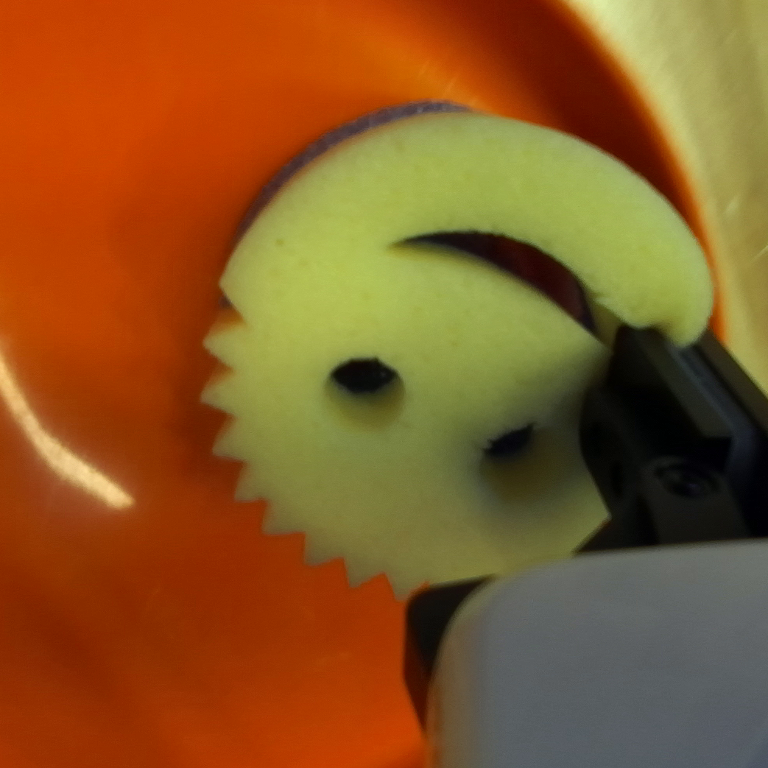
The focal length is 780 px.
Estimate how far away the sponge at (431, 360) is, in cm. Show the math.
Actual size ≈ 9.8 cm
Opposite edges: (326, 561), (553, 129)
Apparent size = √((553 − 326)² + (561 − 129)²) = 488 px
Depth = focal length × actual size / apparent size = 780 × 9.8 / 488 = 15.7 cm
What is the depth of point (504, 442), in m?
0.161
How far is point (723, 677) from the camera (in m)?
0.066
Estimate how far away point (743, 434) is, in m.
0.118
